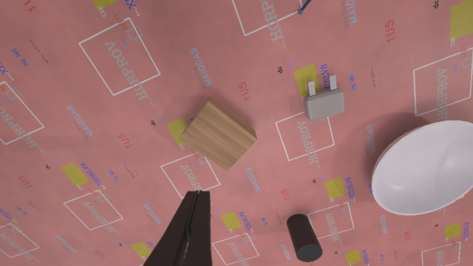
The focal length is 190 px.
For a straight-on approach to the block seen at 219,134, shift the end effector 9 millimetres right and 16 millimetres up.
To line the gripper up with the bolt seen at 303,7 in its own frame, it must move 133 millimetres up.
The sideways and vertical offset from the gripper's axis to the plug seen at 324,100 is 118 millimetres right and 48 millimetres up.
